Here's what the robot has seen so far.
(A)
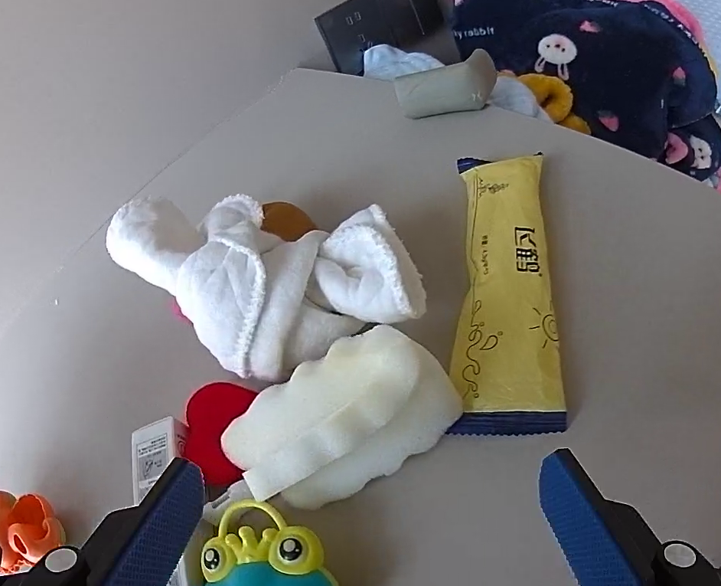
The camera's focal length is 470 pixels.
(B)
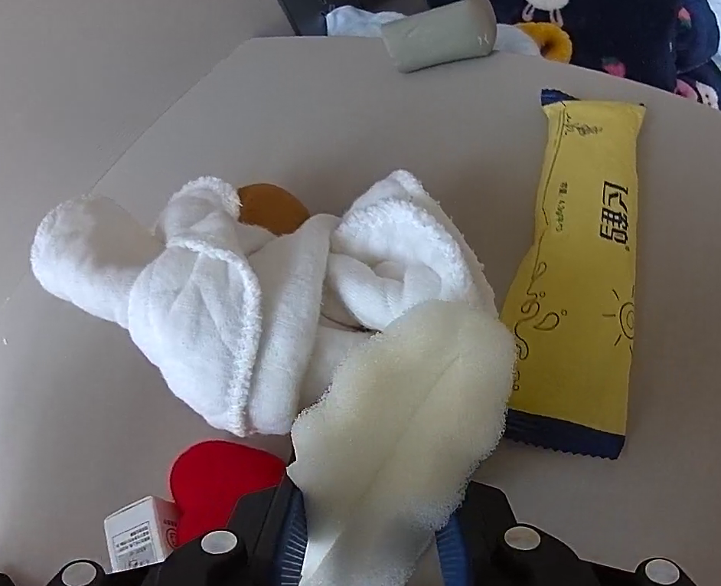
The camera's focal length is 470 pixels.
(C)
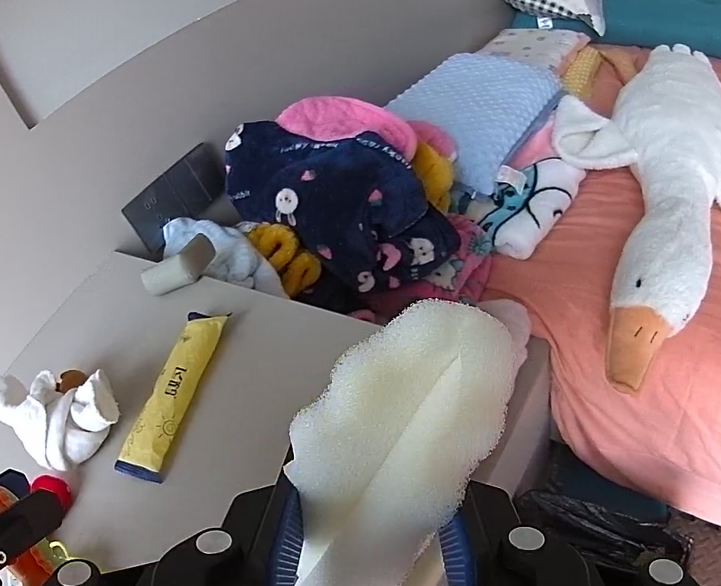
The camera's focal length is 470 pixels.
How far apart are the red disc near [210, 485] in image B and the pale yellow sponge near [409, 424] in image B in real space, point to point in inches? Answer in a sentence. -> It comes to 3 inches.
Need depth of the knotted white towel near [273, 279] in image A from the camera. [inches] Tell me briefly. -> Looks like 7 inches.
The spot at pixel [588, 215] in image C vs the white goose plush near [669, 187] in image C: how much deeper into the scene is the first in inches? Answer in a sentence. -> I'd say 5 inches.
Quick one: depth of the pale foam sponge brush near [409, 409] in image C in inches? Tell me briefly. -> Around 4 inches.
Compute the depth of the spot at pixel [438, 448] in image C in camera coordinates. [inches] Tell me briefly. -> Depth: 4 inches.
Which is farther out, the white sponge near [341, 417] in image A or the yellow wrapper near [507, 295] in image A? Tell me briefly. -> The yellow wrapper.
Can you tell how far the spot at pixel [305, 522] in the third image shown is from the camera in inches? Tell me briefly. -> Maybe 4 inches.
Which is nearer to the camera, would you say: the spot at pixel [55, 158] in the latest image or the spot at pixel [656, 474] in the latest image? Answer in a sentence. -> The spot at pixel [55, 158] in the latest image is closest.
